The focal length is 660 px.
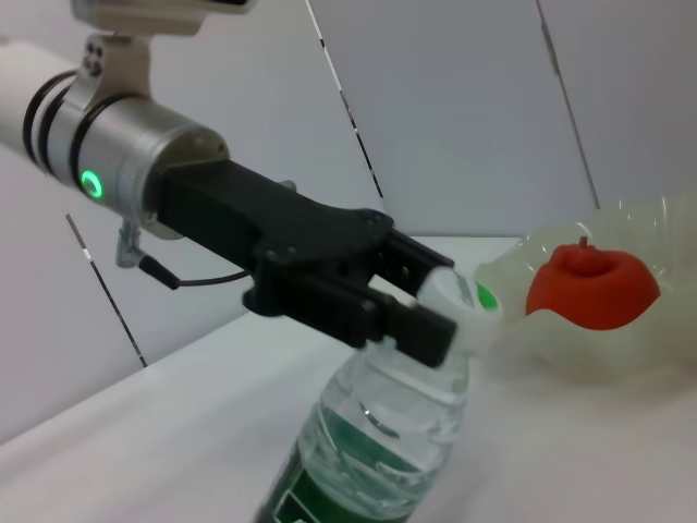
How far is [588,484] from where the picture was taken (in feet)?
1.082

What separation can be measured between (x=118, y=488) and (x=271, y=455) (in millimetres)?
147

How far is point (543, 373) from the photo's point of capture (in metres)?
0.446

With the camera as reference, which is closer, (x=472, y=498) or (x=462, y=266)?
(x=472, y=498)

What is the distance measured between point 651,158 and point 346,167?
49.5cm

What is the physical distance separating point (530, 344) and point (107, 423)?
0.480 metres

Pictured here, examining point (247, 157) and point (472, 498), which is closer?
point (472, 498)

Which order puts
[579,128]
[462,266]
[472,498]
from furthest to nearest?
[462,266]
[579,128]
[472,498]

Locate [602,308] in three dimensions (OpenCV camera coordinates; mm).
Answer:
(158, 29, 424)

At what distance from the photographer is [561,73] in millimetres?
601

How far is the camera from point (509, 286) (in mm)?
514

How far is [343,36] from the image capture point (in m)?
0.886

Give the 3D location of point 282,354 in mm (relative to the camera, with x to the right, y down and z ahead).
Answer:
(-76, 96, 687)

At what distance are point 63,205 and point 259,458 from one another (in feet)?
1.581

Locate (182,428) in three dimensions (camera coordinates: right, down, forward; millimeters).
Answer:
(-158, 151, 605)

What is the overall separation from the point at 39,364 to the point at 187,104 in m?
0.373

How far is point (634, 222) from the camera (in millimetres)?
531

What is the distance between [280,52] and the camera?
91.2 cm

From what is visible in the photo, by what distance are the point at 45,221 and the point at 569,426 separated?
672mm

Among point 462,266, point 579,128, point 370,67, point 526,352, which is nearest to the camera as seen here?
point 526,352

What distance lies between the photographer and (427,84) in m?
0.778

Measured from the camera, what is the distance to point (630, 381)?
0.400 m

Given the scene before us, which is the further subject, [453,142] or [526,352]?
[453,142]
